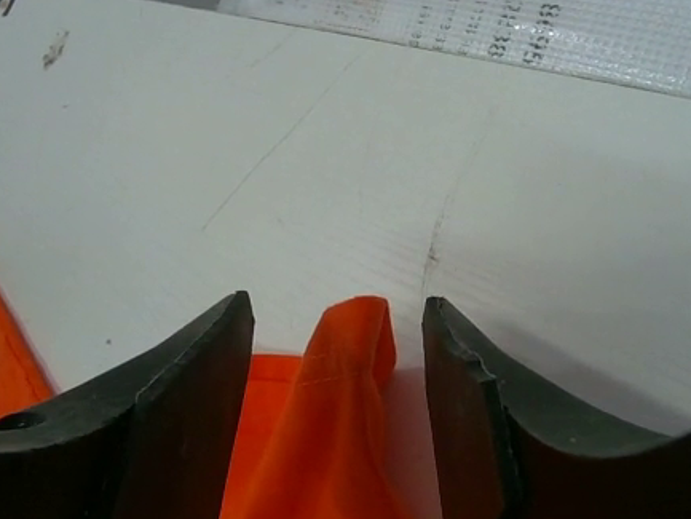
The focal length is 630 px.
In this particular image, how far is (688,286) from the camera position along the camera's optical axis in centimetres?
14.2

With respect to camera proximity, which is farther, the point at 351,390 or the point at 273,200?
the point at 273,200

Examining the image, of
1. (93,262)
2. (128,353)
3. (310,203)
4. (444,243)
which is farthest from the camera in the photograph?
(93,262)

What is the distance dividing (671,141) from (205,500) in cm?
13.5

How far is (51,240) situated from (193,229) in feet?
0.435

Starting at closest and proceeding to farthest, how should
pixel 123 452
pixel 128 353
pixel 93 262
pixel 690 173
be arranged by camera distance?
pixel 123 452, pixel 690 173, pixel 128 353, pixel 93 262

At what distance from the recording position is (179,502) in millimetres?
95

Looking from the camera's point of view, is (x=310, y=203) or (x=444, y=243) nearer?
(x=444, y=243)

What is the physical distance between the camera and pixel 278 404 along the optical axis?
0.682ft

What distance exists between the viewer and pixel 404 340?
18.7 cm

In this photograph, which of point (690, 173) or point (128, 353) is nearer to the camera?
point (690, 173)

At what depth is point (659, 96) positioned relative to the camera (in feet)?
0.516

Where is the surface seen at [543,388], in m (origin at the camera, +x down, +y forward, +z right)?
(0.019, 0.092, 0.029)

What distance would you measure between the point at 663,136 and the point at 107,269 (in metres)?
0.253

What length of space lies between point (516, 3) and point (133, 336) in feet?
0.676

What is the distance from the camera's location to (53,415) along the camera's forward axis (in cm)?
7.9

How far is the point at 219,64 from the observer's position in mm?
300

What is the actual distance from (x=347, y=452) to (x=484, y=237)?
0.235 feet

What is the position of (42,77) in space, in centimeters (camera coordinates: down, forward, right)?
(-13.1, 45.0, -21.9)

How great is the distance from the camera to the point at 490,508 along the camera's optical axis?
0.080 meters

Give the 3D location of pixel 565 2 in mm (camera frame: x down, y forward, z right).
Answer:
(-82, 195, 71)

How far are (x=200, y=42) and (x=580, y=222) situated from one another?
0.230 m

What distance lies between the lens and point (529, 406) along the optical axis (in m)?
0.084
